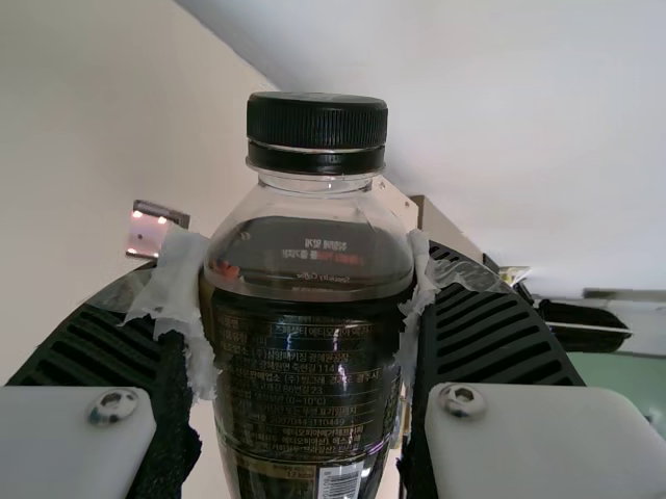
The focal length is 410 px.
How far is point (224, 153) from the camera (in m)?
0.44
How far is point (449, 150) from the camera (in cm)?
75.3
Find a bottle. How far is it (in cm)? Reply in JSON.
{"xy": [306, 278], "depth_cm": 9.6}
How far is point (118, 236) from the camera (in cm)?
34.0
